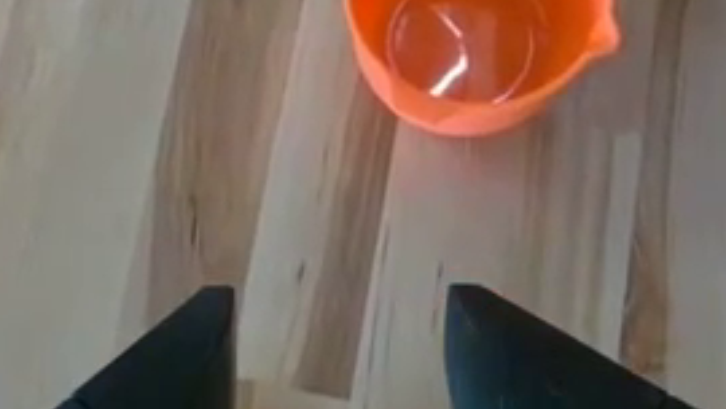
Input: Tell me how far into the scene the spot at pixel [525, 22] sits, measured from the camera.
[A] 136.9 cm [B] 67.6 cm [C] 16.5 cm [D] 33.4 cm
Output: D
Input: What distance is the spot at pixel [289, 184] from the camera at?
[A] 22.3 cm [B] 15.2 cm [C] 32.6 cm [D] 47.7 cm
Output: C
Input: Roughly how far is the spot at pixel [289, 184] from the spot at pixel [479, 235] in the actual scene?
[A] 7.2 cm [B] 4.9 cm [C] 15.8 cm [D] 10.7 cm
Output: A
